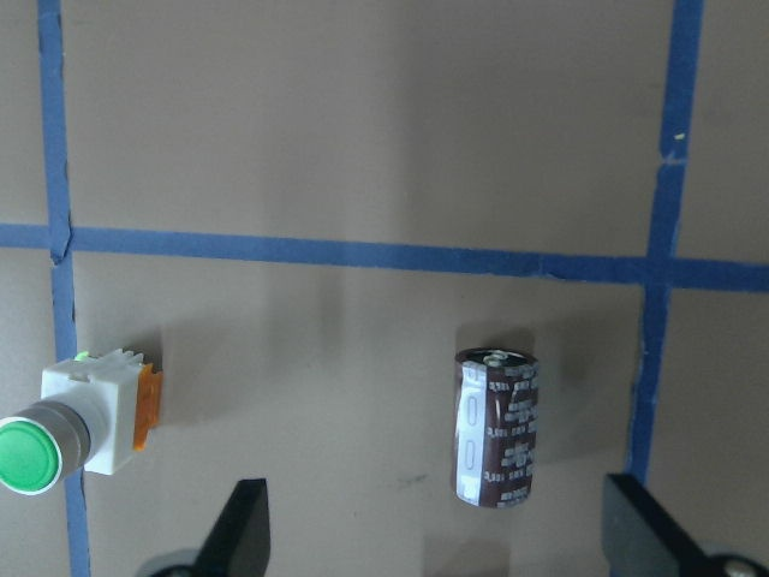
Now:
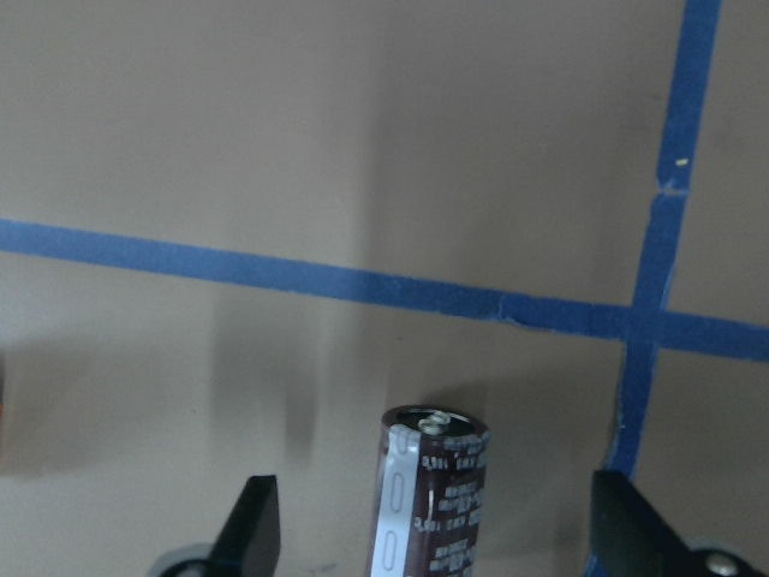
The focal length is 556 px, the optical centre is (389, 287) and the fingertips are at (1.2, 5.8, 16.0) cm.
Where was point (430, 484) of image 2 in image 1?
[497, 402]
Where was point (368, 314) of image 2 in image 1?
[436, 280]
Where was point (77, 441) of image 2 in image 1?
[221, 395]
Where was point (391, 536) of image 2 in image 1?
[470, 444]
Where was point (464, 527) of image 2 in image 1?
[525, 433]
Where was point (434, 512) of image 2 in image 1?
[501, 422]
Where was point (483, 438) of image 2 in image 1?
[534, 366]
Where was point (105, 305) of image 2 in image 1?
[233, 290]
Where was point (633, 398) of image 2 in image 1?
[653, 329]
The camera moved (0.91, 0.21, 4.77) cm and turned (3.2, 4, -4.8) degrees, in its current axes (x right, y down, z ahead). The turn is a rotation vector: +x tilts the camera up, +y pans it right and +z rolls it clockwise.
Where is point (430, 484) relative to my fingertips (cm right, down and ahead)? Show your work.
Same point in image 1: (497, 402)
Lens distortion: small
With the camera's turn undone = (497, 402) rotated by (-3.2, -4, 4.8) degrees = (447, 440)
Disparity in y = 440 - 484 = -44 px
Pixels from centre = 440 - 287 = 153 px
Depth = (focal length · move down - pixels from centre · move ahead) / disparity = (556 · 0.21 - 153 · 4.77) / (-44) = (116.76 - 729.81) / (-44) = -613.05 / (-44) = 13.9 cm
Right of the camera = (x - centre x) · depth / focal length = (430 - 389) · 13.9 / 556 = 1.0 cm
Down from the camera = (y - centre y) · depth / focal length = (484 - 287) · 13.9 / 556 = 4.9 cm
From the fingertips = (right, down, depth) - fingertips = (1.0, 4.9, 13.9) - (1.2, 5.8, 16.0) = (-0.2, -0.9, -2.1) cm
If I closed now, would that point be between the fingertips? maybe
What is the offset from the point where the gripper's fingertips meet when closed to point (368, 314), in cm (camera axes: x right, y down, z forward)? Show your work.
Same point in image 1: (436, 280)
Lens distortion: small
With the camera's turn undone = (436, 280) rotated by (-3.2, -4, 4.8) degrees = (396, 313)
Disparity in x = 396 - 368 = 28 px
Pixels from centre = 396 - 389 = 7 px
Depth = (focal length · move right - pixels from centre · move ahead) / disparity = (556 · 0.91 - 7 · 4.77) / 28 = (505.96 - 33.39) / 28 = 472.57 / 28 = 16.9 cm
Right of the camera = (x - centre x) · depth / focal length = (368 - 389) · 16.9 / 556 = -0.6 cm
Down from the camera = (y - centre y) · depth / focal length = (314 - 287) · 16.9 / 556 = 0.8 cm
From the fingertips = (right, down, depth) - fingertips = (-0.6, 0.8, 16.9) - (1.2, 5.8, 16.0) = (-1.8, -5.0, 0.9) cm
If I closed now, would that point be between the fingertips? no
